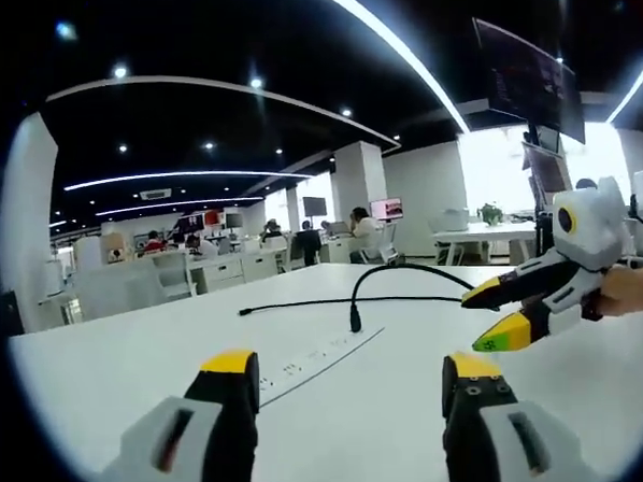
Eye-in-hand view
For the spot at (306, 128) and the spot at (291, 221), which is farther from the camera? Answer in a sentence. -> The spot at (291, 221) lies farther out.
Distance from the spot at (171, 169) to the spot at (512, 119)? Answer in a sentence. -> I get 6.87 metres.
Which one is less deep in the scene, the spot at (514, 379) or the spot at (171, 169)? Answer in a sentence. -> The spot at (514, 379) is in front.
What distance is the spot at (347, 211) from the camera at? Answer in a sentence. -> It's 4.49 metres away.
What is the distance between the spot at (347, 211) and the spot at (306, 128), measured point to point? Tell me briefly. -> Straight line: 1.82 metres.
I'd like the distance from the camera to the spot at (357, 135). Answer in a sentence. -> It's roughly 4.24 metres from the lens.
What is the depth value of the spot at (512, 119)? Tell me briefly. -> Looks like 2.49 metres.
Tell me the distance between the spot at (357, 135) and the spot at (514, 379). Answer in a sentence. -> My estimate is 4.74 metres.
